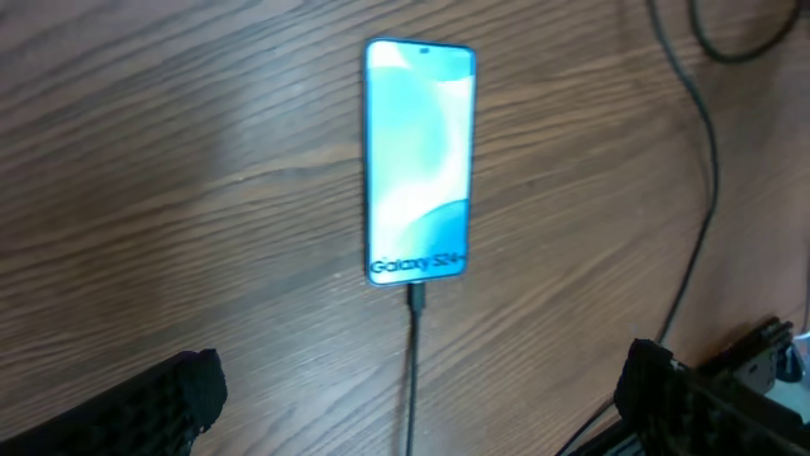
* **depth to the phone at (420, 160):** 27 centimetres
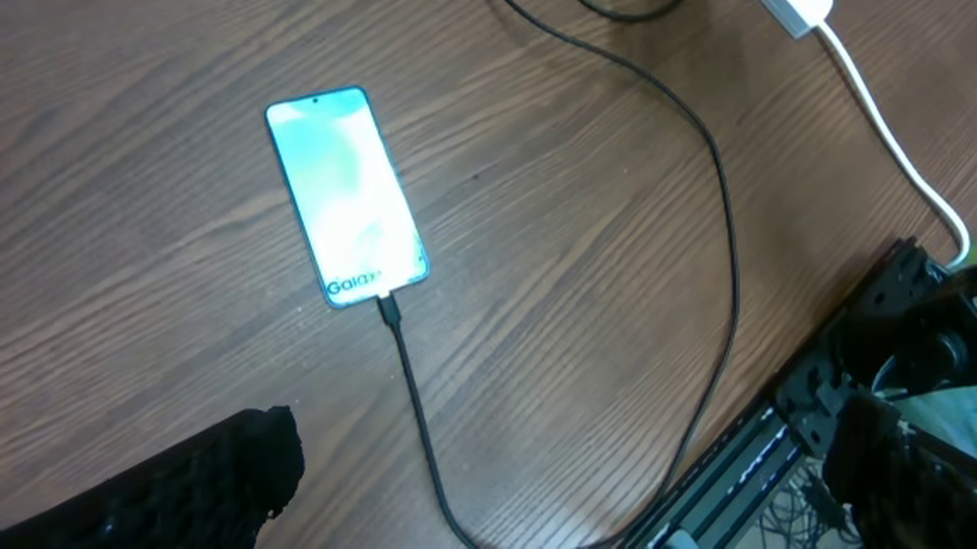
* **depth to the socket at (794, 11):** 57 centimetres
